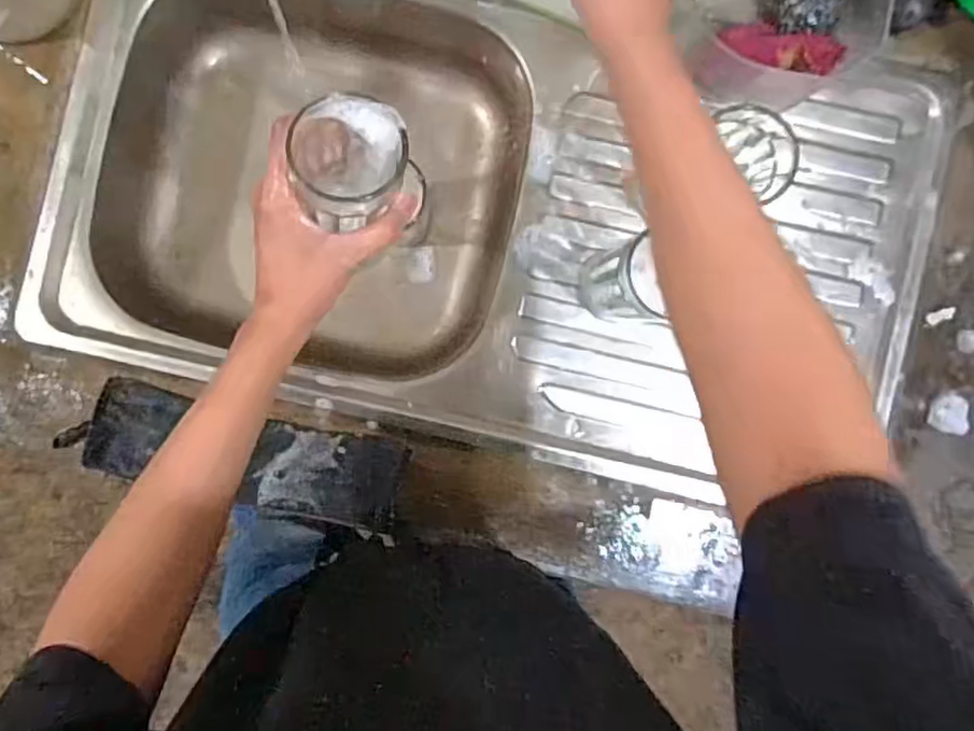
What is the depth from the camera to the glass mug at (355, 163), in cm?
44.7
